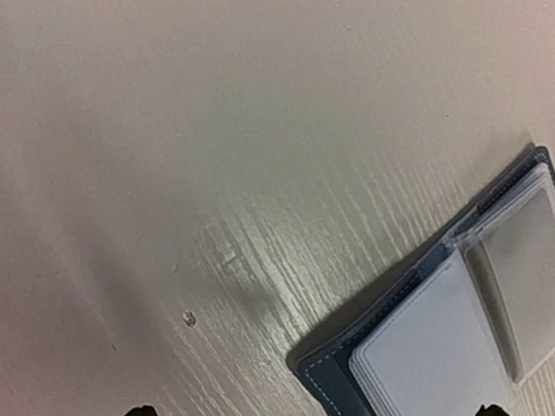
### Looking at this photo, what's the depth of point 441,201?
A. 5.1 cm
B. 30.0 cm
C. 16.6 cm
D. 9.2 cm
C

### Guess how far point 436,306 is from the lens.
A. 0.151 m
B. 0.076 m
A

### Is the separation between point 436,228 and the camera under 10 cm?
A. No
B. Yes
A

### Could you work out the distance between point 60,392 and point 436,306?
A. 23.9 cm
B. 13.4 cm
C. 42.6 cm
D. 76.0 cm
B

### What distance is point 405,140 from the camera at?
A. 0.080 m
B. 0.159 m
B

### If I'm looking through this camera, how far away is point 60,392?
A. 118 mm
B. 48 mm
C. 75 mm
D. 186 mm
A

